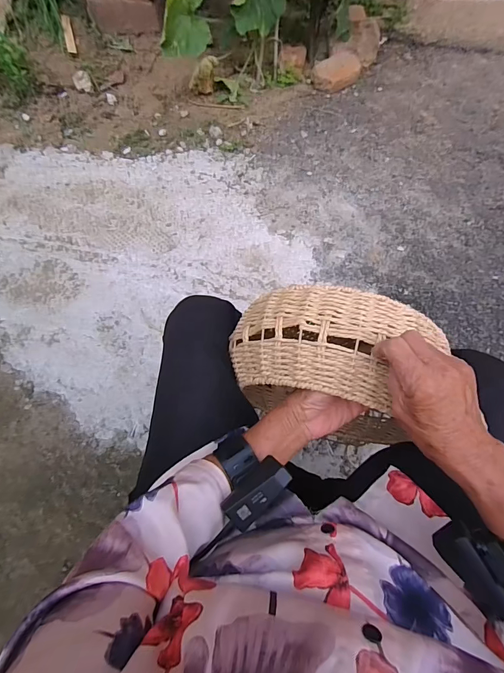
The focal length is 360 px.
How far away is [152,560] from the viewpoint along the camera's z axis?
0.303 m

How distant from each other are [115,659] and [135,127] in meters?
1.665

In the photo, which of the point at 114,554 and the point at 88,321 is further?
the point at 88,321

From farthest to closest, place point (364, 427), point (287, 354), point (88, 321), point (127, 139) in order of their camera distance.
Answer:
point (127, 139)
point (88, 321)
point (364, 427)
point (287, 354)

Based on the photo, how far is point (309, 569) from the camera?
28.3cm

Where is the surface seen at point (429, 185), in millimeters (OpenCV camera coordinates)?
(628, -536, 1274)

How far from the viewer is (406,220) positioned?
1203 millimetres

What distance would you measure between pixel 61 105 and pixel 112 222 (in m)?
0.757

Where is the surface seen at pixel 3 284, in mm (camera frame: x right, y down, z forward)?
(-761, -159, 1107)

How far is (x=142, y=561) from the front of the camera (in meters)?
0.291

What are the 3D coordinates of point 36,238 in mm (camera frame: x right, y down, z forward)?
(-703, -320, 1180)

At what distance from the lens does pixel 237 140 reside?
1.376m

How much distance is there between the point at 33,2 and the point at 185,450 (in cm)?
236.5

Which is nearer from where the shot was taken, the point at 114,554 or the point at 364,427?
the point at 114,554

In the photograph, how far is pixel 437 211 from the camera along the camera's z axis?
48.00 inches

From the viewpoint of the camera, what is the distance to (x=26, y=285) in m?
1.108

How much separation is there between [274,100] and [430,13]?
3.347ft

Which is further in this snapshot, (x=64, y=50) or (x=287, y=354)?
(x=64, y=50)

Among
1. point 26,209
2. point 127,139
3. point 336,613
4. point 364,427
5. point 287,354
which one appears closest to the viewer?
point 336,613

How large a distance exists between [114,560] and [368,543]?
216 millimetres

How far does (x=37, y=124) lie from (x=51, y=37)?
2.089 ft

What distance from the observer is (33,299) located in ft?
3.570

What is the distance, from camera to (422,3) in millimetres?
1720
